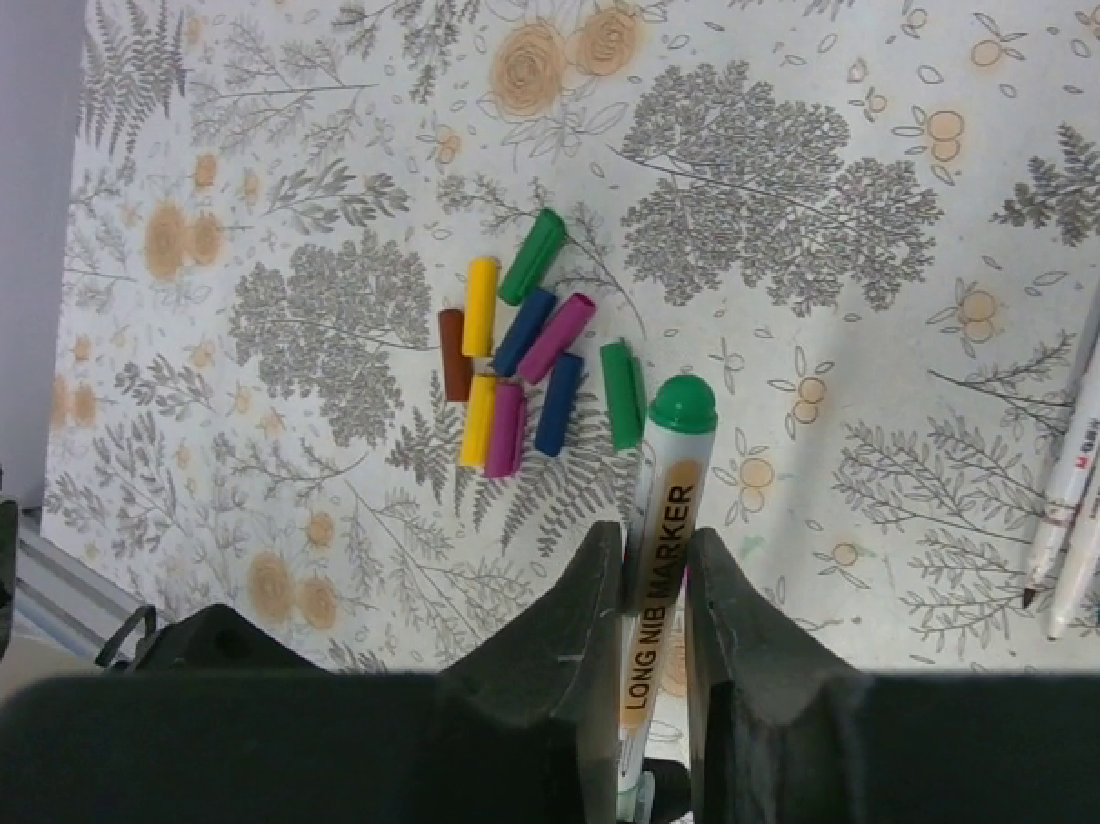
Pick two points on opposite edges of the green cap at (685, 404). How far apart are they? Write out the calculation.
True span ~ 1.0 cm
Endpoints: (651, 404), (713, 404)
Span in pixels = 713 - 651 = 62 px
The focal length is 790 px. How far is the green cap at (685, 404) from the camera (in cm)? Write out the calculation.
Depth = focal length * true span / span in pixels = 790 * 1.0 / 62 = 12.7 cm
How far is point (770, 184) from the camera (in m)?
0.282
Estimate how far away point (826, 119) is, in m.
0.271
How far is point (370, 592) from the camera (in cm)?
39.2
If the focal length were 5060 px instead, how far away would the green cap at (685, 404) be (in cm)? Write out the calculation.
Depth = focal length * true span / span in pixels = 5060 * 1.0 / 62 = 81.6 cm
